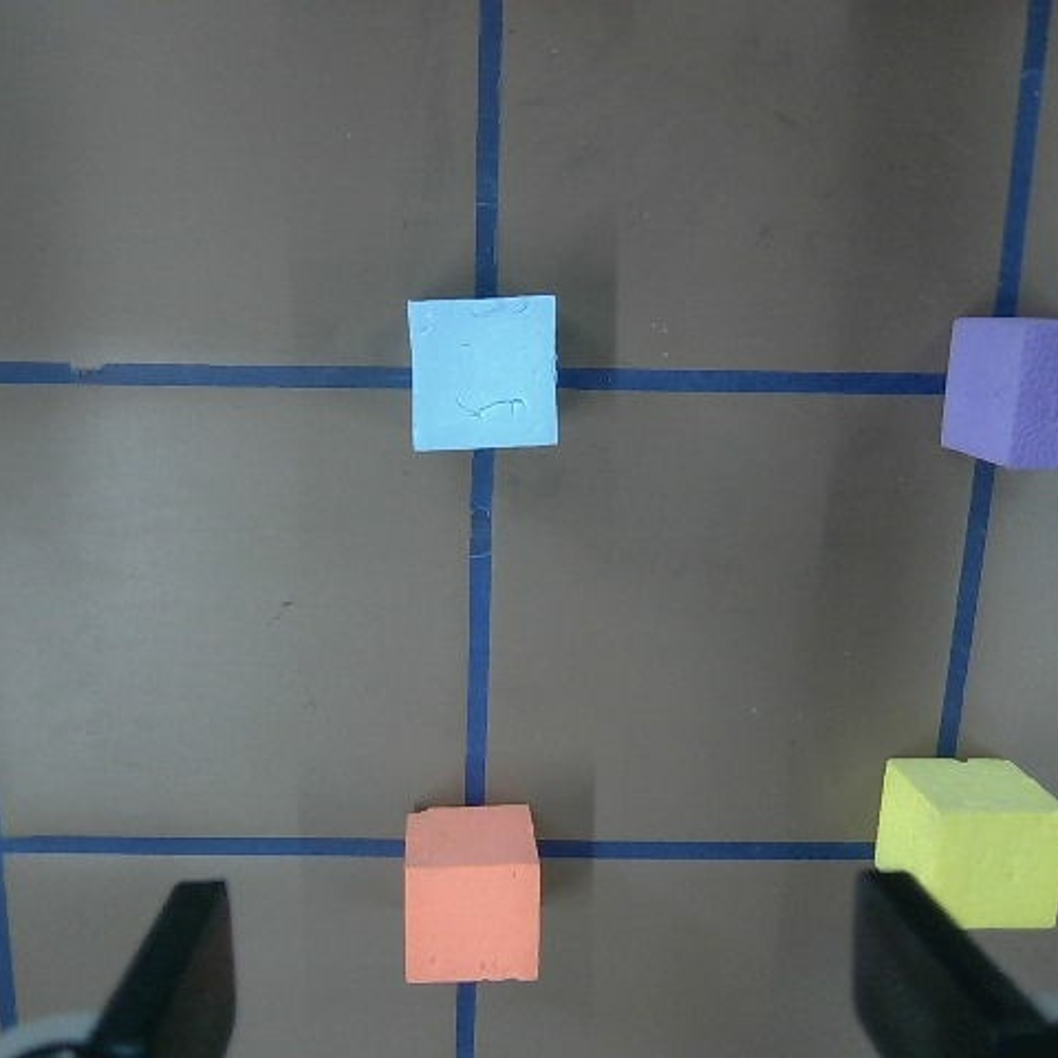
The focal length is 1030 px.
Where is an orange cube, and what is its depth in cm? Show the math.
Position in the image: (472, 893)
Endpoints: (472, 807), (472, 981)
Span in pixels = 981 - 807 = 174 px
Real span ≈ 7.9 cm
Depth = focal length * real span / span in pixels = 1030 * 7.9 / 174 = 46.8 cm
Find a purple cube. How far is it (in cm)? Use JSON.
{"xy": [1052, 395], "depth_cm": 41.5}
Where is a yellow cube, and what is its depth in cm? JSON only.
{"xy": [968, 838], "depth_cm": 46.2}
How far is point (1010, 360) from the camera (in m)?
0.421
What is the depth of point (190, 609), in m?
0.497
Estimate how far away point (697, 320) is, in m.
0.469
